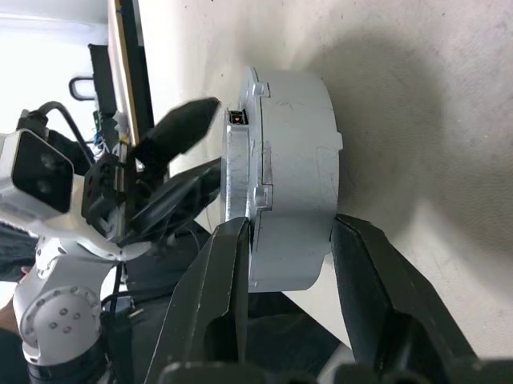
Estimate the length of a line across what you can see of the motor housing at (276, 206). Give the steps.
Real size ≈ 7.6 cm
Opposite edges: (270, 291), (288, 71)
Apparent size = √((288 − 270)² + (291 − 71)²) = 221 px
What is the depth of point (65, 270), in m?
0.219
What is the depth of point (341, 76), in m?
0.123
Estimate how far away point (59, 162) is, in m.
0.173
